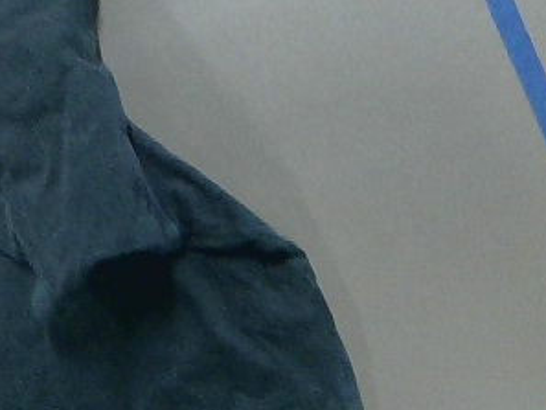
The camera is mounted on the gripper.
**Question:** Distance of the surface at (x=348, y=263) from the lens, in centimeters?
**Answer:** 34.3 centimeters

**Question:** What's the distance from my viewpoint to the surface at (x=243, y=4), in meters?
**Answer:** 0.349 meters

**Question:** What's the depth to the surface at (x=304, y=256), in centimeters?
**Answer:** 34.3 centimeters

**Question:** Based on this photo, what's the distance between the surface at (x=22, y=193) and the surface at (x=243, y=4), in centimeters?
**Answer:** 12.3 centimeters

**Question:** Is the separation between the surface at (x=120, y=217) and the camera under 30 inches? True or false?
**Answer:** true

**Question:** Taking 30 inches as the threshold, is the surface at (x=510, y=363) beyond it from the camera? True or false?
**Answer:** false

